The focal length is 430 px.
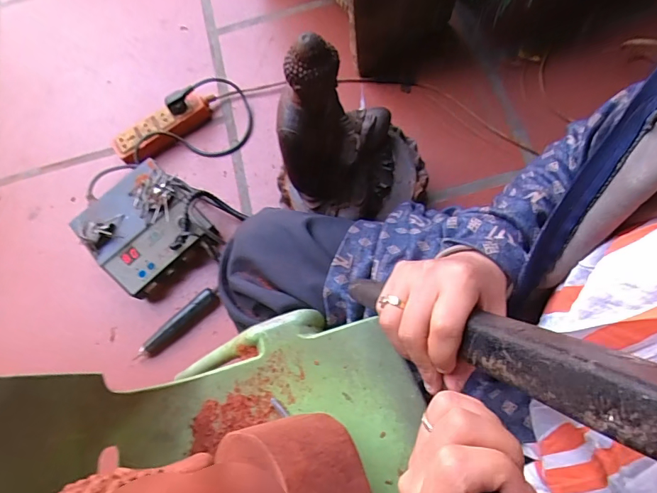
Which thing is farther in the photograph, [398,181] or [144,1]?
[144,1]

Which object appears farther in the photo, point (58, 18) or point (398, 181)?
point (58, 18)

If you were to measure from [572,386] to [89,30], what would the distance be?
43.53 inches

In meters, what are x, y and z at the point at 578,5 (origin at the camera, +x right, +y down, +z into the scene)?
(0.445, -0.429, 0.759)

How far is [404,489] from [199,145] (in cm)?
74.3

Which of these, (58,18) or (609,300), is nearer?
(609,300)

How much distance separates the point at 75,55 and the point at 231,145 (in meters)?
0.421

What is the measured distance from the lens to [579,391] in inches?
7.50

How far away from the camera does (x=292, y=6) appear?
0.929m

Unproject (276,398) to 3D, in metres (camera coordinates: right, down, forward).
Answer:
(-0.052, 0.151, 0.425)

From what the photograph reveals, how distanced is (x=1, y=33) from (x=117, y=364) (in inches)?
31.35

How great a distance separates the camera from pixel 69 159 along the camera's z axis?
83.7 centimetres

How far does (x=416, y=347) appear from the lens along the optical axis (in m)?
0.275

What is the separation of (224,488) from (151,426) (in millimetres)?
164

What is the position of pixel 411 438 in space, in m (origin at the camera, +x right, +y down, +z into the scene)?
(0.076, 0.176, 0.392)

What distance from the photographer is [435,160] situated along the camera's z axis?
77.9 cm

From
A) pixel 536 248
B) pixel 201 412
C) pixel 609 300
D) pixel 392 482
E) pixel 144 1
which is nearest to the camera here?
pixel 609 300

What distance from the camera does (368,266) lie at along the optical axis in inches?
18.34

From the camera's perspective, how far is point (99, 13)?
93.6 centimetres

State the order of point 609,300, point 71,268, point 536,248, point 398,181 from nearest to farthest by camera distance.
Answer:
point 609,300
point 536,248
point 398,181
point 71,268

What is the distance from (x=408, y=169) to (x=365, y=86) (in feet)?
0.859

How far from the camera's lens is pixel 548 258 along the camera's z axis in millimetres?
302

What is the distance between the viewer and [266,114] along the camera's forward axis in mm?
826
